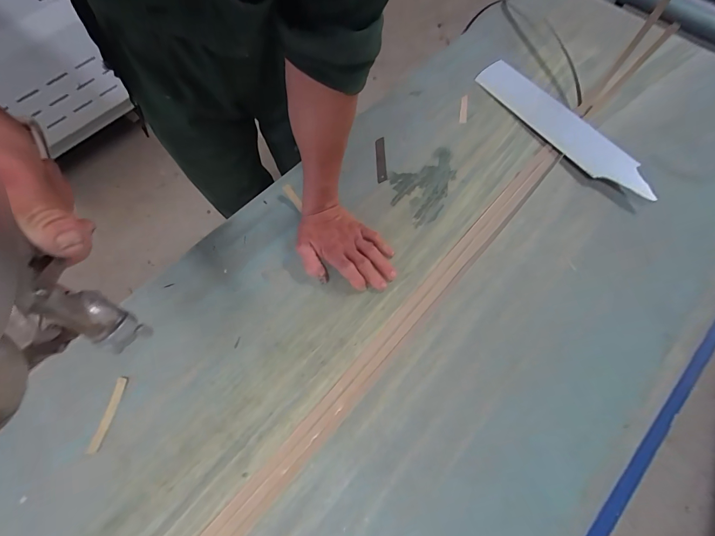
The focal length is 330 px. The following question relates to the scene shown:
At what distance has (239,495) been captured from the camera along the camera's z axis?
0.425 m

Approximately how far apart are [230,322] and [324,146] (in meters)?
0.299

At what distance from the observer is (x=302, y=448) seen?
0.444 meters

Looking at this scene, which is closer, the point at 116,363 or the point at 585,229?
the point at 116,363

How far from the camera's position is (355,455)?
441 millimetres

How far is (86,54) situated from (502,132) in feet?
4.379

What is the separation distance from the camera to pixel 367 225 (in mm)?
564

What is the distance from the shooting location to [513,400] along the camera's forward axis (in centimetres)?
47.9

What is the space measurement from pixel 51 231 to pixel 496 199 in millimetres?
585

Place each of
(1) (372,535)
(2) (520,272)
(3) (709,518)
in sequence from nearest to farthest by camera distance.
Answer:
(1) (372,535), (2) (520,272), (3) (709,518)

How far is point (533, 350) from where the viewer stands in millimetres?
508

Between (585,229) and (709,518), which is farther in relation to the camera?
(709,518)

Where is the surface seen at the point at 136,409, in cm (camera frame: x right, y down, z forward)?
(-30.7, 19.6, 46.0)

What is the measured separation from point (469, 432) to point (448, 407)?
0.133 ft

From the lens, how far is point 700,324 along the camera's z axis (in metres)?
0.506

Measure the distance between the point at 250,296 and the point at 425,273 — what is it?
283 mm

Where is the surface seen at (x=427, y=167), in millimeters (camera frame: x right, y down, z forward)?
(129, -187, 617)

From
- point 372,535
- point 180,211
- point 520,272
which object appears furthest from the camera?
point 180,211

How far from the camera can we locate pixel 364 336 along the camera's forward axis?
0.498 meters

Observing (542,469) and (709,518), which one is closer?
(542,469)

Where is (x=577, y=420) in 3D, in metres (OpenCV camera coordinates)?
(0.308, 0.213, 0.464)

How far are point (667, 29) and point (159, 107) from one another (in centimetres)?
88.5

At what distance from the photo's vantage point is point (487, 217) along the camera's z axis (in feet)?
1.875
